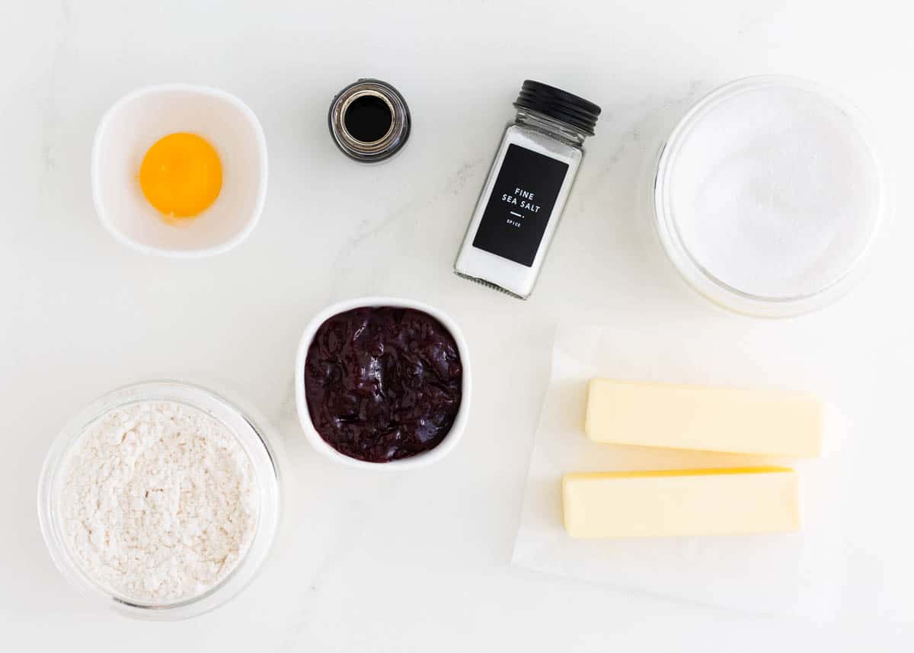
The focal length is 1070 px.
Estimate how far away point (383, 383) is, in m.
0.499
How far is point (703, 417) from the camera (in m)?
0.541
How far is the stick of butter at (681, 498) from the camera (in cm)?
54.4
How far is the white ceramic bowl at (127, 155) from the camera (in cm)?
53.2
